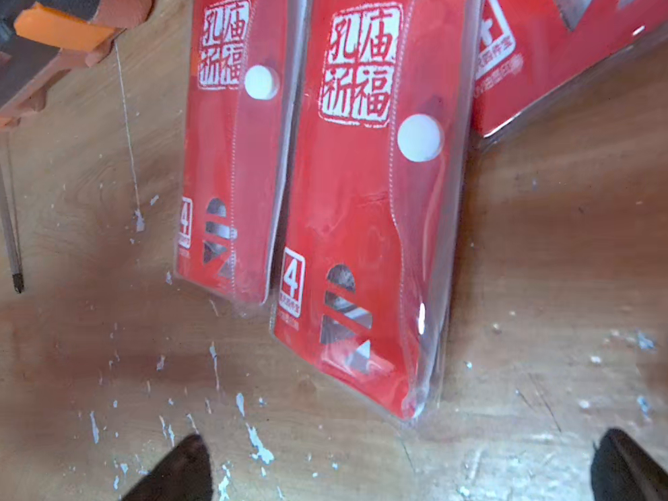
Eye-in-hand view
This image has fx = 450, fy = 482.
[request] what is distance of the spot at pixel x=607, y=477 to the camera
A. 2.5 cm
B. 4.8 cm
C. 9.4 cm
[reply] C.
[request] From the camera, how far is the spot at pixel x=598, y=241?
A. 10.9 cm
B. 6.1 cm
[reply] A.
[request] closest to cam between the spot at pixel x=514, y=319 and the spot at pixel x=628, y=87?
A. the spot at pixel x=514, y=319
B. the spot at pixel x=628, y=87
[reply] B.
[request] Depth check: is the spot at pixel x=279, y=467 in front of the spot at pixel x=540, y=190 from the camera's point of view?
A. Yes
B. No
[reply] B.
[request] Let me know the depth of the spot at pixel x=391, y=236.
A. 14.0 cm
B. 22.1 cm
C. 8.9 cm
[reply] A.
[request] Please estimate how far the spot at pixel x=598, y=241 lies from the spot at pixel x=607, y=477.
A. 2.9 cm
B. 1.7 cm
C. 5.1 cm
[reply] C.
[request] How far apart, point to point, are the spot at pixel x=391, y=236 and the spot at pixel x=514, y=319?
A. 1.5 cm
B. 7.3 cm
C. 2.6 cm
D. 4.3 cm
[reply] D.
